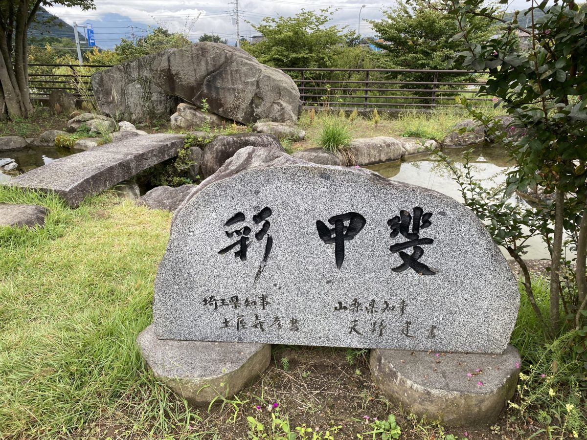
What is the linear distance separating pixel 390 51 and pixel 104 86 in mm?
8908

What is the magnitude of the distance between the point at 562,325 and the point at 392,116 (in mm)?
9275

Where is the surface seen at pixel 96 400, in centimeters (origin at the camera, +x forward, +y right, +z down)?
(186, -95, 87)

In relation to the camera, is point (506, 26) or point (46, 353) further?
point (46, 353)

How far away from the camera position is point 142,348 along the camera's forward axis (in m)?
2.01

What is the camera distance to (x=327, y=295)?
76.6 inches

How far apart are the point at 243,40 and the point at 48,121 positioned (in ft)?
35.8

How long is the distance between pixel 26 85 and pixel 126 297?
9.68 metres

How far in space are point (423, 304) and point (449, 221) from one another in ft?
1.48

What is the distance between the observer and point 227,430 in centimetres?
179

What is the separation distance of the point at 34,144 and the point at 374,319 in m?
8.95

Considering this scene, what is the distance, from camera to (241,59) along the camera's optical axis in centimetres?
771

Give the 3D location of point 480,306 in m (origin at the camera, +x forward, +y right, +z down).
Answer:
(1.89, 0.92, 0.42)

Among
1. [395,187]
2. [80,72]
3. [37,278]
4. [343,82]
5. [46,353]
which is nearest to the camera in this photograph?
[395,187]

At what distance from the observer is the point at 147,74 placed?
8180mm

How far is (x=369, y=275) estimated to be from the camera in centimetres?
188

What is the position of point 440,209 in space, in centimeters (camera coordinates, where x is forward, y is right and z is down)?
(174, 67, -5)

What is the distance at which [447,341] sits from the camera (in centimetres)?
197

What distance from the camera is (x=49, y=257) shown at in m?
3.06

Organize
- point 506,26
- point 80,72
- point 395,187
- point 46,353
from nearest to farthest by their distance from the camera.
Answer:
1. point 506,26
2. point 395,187
3. point 46,353
4. point 80,72

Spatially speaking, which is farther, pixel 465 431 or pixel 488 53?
pixel 465 431

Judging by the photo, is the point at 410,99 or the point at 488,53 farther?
the point at 410,99

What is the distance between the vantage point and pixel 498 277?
183cm
